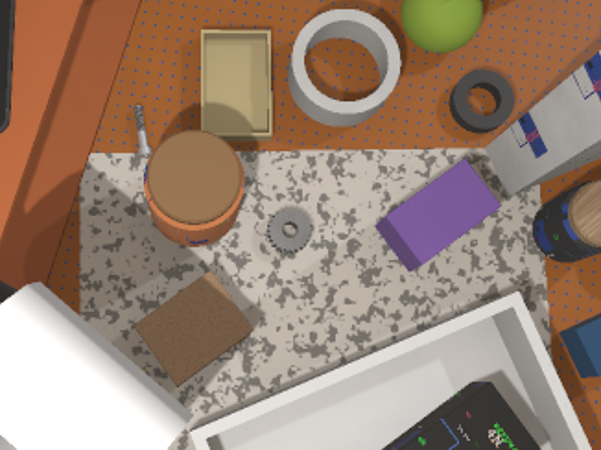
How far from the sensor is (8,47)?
0.731 m

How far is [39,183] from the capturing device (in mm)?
964

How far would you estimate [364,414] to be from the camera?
967mm

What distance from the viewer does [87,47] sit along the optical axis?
988mm

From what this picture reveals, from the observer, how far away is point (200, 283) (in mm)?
915

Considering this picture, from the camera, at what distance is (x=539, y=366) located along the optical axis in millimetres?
918

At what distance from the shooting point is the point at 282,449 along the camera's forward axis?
3.134 ft

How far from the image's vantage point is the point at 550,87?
103.4 cm

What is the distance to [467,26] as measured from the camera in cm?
97.5
